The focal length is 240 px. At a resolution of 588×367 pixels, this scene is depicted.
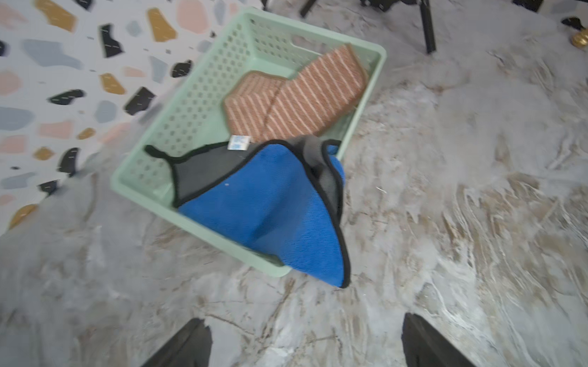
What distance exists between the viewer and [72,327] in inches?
12.74

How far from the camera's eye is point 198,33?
0.471 meters

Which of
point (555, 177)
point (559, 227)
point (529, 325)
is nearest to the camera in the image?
point (529, 325)

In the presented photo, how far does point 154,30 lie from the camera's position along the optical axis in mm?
414

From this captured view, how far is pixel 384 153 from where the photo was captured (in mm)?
375

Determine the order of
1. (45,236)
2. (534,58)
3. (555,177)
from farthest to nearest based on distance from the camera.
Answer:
(534,58) → (45,236) → (555,177)

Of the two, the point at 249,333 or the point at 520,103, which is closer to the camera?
the point at 249,333

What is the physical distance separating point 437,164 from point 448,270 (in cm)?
15.0

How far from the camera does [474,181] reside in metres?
0.343

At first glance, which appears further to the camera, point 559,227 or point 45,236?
point 45,236

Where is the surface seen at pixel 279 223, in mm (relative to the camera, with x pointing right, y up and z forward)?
(-18, -50, 308)

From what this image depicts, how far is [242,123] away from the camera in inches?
15.78

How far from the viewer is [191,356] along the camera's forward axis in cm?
8.0

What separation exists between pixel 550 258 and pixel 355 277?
0.872 feet

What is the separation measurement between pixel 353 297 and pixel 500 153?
0.314 m

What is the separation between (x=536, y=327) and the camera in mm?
269

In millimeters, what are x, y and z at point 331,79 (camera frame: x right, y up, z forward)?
(58, 146, 358)

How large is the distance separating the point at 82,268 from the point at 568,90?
0.824m

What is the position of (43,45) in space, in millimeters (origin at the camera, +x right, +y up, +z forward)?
(-321, 167, 328)

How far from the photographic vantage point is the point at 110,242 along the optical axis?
36.3cm

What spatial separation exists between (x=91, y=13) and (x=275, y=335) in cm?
47.4

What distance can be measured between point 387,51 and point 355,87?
182mm

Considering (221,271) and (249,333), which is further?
(221,271)
